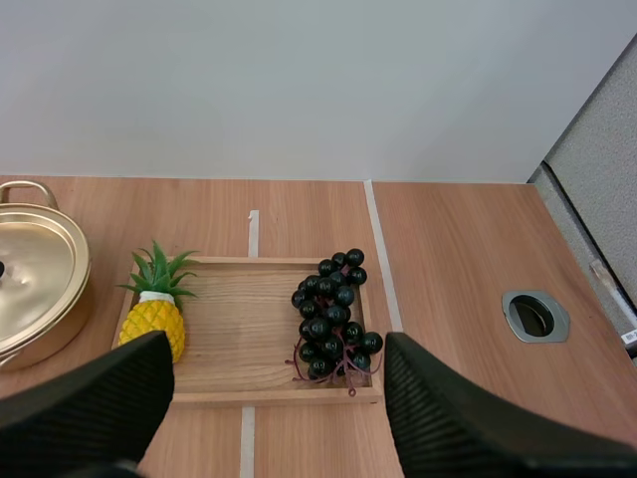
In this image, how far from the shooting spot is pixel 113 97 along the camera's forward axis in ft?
1.40

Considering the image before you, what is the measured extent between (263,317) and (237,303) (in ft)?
0.11

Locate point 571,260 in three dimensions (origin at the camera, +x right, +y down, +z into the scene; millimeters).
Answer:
(339, 24, 517)

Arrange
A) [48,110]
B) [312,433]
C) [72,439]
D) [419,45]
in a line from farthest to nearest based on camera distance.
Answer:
[48,110] > [419,45] > [312,433] > [72,439]

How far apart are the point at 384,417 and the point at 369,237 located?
221 millimetres

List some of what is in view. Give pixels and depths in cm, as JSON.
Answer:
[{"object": "grapes", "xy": [334, 319], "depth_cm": 36.8}]

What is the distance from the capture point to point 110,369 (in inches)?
3.33

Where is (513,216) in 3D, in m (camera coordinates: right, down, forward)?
(0.277, -0.038, 0.553)

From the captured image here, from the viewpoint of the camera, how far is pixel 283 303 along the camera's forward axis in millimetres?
431

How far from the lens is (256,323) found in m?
0.41

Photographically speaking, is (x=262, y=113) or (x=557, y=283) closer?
(x=262, y=113)

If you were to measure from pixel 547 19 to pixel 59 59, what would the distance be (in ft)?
1.64

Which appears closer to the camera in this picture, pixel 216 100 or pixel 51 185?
pixel 216 100

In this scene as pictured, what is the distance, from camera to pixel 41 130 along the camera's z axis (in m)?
0.46

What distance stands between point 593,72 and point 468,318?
32.2 centimetres

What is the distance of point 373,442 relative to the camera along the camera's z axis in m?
0.36

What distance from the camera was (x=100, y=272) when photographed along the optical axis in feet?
1.45

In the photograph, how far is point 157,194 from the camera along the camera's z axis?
516 mm
